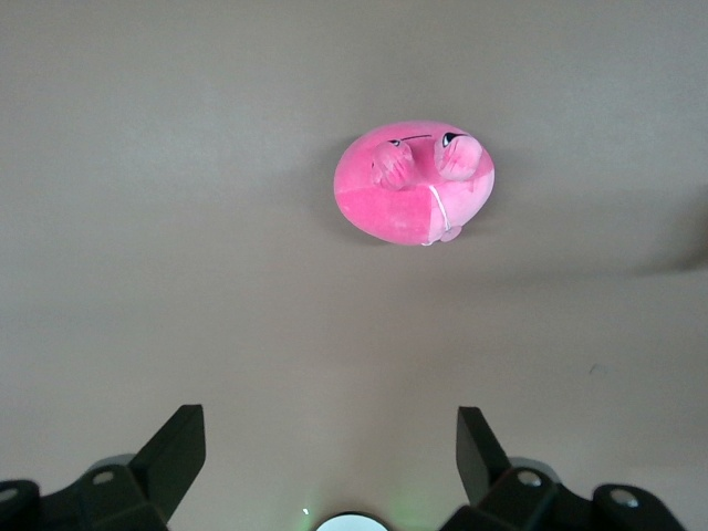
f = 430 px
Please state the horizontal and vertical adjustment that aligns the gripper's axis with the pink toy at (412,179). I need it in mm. 66mm to the right / 130mm up
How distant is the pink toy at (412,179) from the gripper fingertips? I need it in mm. Approx. 324mm
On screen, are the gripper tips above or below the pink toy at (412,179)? Below
